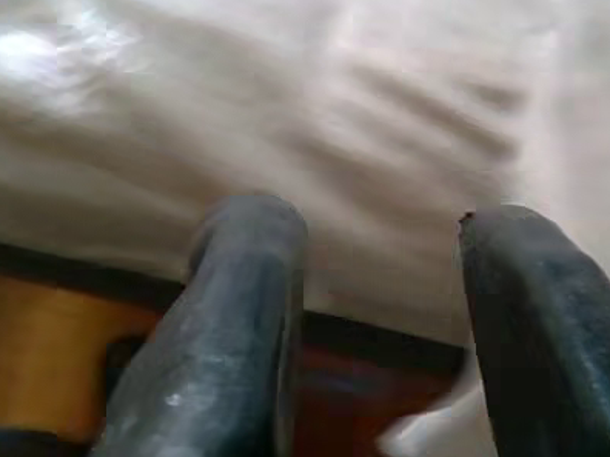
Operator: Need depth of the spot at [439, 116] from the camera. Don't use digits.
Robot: twenty-three centimetres
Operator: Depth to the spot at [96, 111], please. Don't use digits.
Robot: twenty-five centimetres
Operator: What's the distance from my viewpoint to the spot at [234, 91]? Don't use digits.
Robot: twenty-four centimetres
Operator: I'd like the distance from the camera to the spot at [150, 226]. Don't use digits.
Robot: twenty-seven centimetres
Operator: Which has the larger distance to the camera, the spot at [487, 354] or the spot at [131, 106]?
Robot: the spot at [131, 106]
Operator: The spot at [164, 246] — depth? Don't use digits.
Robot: twenty-eight centimetres
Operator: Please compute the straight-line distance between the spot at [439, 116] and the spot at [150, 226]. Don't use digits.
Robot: thirteen centimetres
